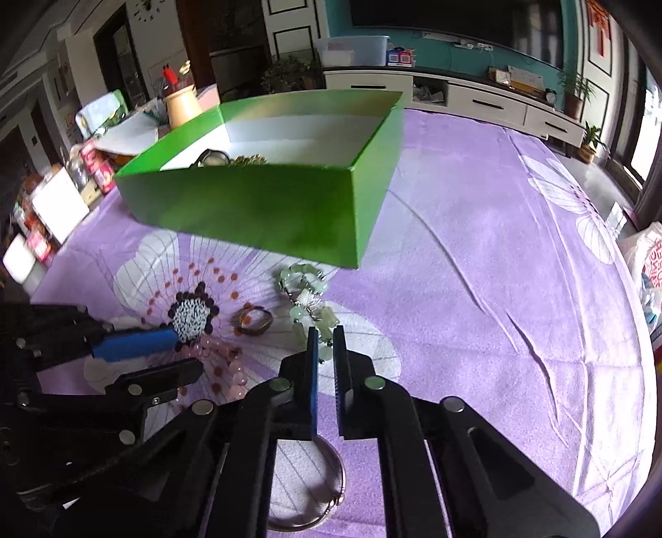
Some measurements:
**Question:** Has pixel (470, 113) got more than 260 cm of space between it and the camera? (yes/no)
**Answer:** no

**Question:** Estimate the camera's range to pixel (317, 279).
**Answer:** around 16.2 cm

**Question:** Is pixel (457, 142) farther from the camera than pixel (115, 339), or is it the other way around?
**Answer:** pixel (457, 142)

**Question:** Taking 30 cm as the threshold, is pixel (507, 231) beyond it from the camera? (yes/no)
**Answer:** no

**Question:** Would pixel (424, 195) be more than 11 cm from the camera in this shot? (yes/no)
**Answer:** yes

